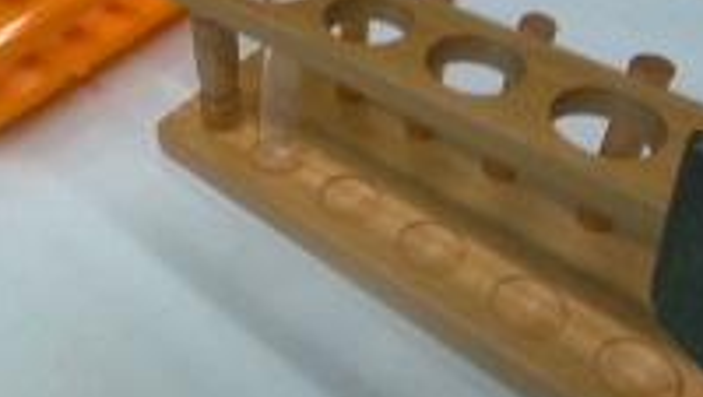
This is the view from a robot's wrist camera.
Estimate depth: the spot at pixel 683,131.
17.0 cm

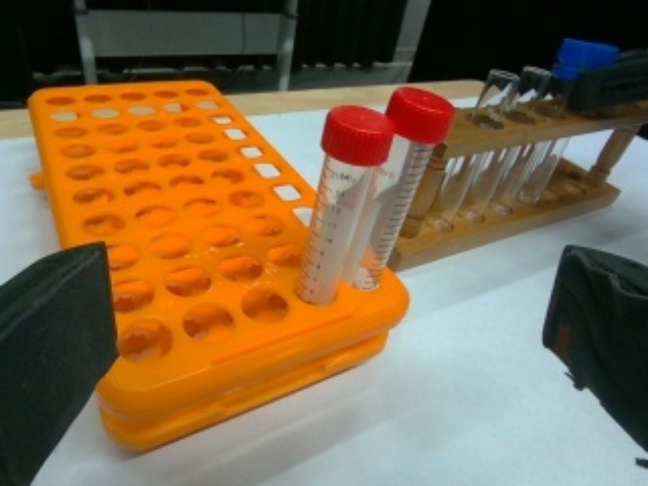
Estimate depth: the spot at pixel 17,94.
136.7 cm

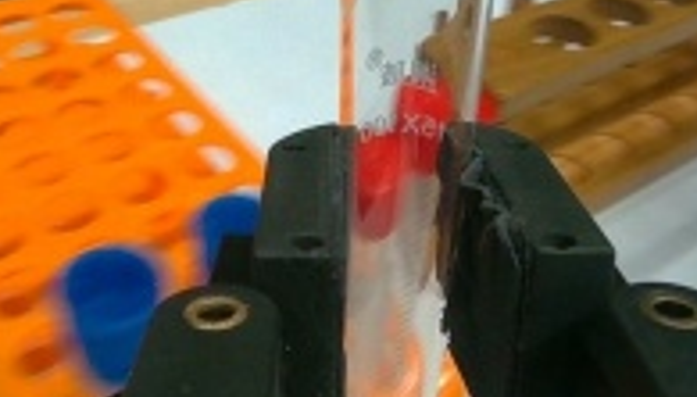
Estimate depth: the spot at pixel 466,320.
9.0 cm

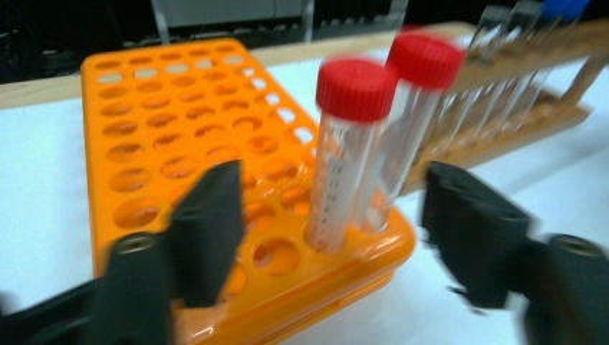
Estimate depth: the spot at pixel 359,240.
13.1 cm

